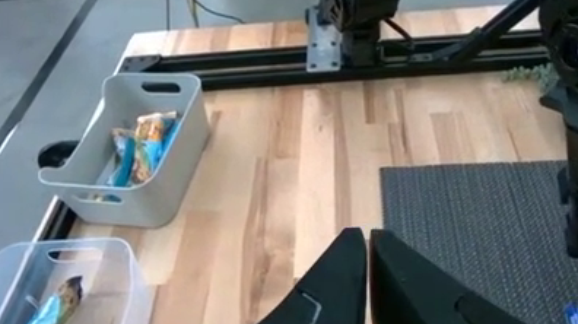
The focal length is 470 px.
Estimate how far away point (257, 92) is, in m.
0.704
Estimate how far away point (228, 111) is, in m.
0.681
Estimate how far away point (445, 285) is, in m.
0.076
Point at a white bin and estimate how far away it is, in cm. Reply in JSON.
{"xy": [140, 206], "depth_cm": 51.8}
